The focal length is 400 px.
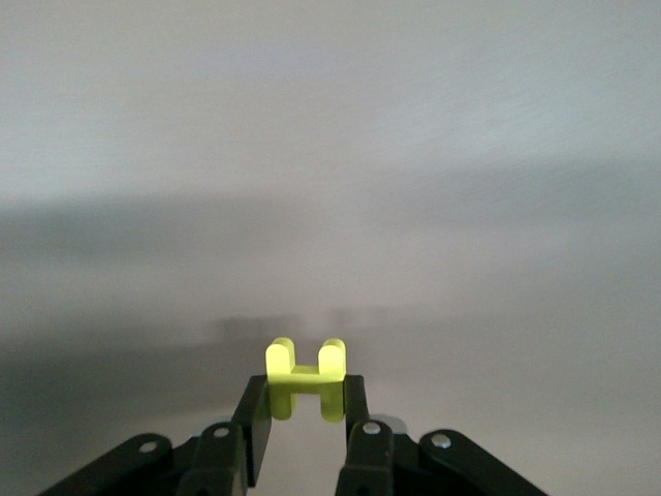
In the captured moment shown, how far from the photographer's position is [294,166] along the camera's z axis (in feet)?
0.636

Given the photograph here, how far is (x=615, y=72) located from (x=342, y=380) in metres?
0.196

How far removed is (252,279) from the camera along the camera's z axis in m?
0.202

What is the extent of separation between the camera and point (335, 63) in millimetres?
187

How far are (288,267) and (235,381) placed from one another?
0.225ft

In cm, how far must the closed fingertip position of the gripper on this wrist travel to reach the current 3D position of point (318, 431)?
6.9

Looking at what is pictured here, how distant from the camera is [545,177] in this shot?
0.660ft

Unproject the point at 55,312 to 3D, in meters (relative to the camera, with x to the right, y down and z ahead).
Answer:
(-0.140, 0.032, 0.199)

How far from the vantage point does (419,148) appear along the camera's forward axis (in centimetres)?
19.6

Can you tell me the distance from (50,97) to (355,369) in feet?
0.647

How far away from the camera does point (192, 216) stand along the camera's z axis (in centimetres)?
19.4

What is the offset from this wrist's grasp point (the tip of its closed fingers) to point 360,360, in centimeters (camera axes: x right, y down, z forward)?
(2.6, -0.1, 4.9)

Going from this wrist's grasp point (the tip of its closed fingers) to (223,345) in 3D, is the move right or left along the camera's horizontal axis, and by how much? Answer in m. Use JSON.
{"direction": "left", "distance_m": 0.046}

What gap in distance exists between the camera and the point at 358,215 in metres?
0.199

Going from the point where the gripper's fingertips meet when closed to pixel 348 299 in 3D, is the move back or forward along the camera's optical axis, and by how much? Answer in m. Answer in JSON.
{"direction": "forward", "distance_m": 0.043}

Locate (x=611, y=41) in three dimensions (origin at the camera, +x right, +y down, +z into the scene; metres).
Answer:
(0.135, -0.100, 0.191)

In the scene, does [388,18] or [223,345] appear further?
[223,345]

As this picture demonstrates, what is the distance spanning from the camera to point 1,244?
191 mm

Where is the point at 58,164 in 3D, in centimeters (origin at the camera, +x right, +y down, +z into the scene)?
(-12.9, -4.0, 18.6)

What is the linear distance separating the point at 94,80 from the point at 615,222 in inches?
10.44

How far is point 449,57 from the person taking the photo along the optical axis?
0.189m

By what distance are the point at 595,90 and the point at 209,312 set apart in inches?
8.75

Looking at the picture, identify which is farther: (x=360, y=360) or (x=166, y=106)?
(x=360, y=360)

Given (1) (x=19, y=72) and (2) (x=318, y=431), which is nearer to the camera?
(1) (x=19, y=72)

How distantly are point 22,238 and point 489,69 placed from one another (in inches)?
9.42
